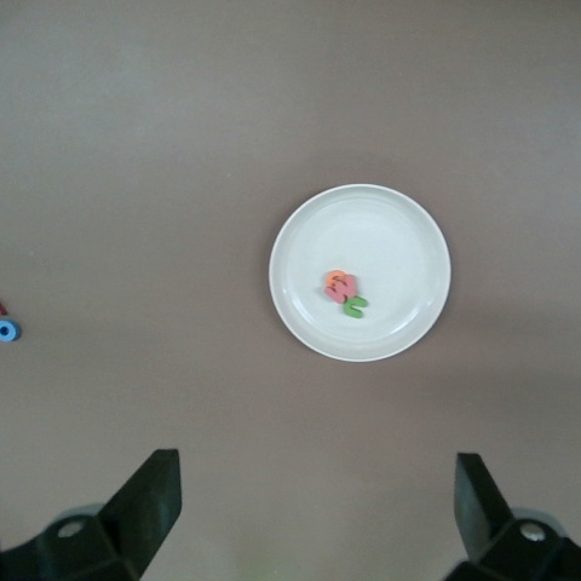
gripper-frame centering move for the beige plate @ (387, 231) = Right 5.3 cm, up 8.5 cm.
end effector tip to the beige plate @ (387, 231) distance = 38.4 cm.
